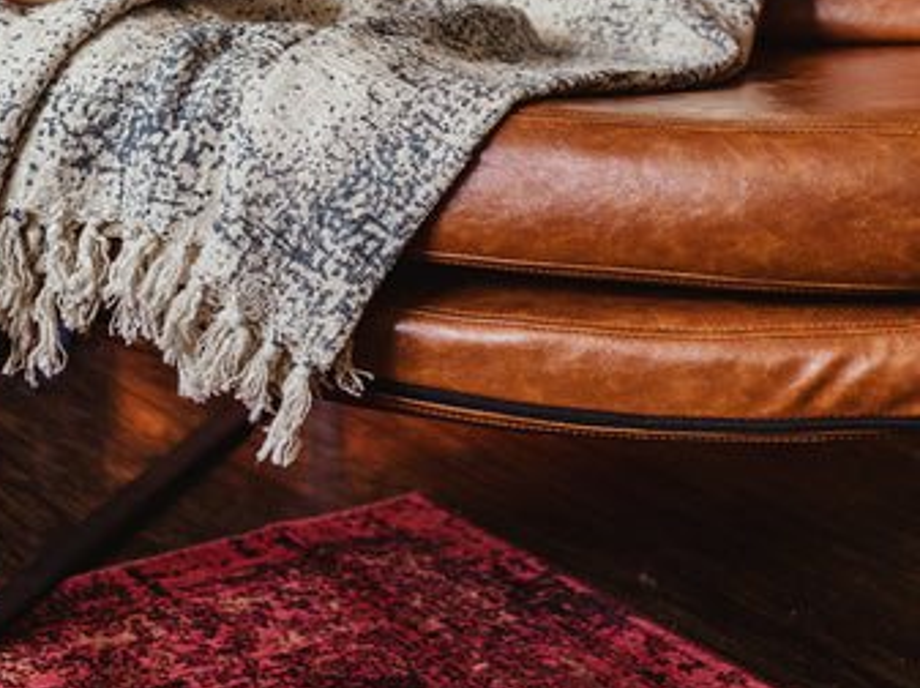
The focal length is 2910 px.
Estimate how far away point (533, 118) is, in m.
2.21
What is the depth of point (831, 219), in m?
2.15
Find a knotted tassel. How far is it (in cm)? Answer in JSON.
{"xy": [290, 419], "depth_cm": 220.7}
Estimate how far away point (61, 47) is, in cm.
229.5
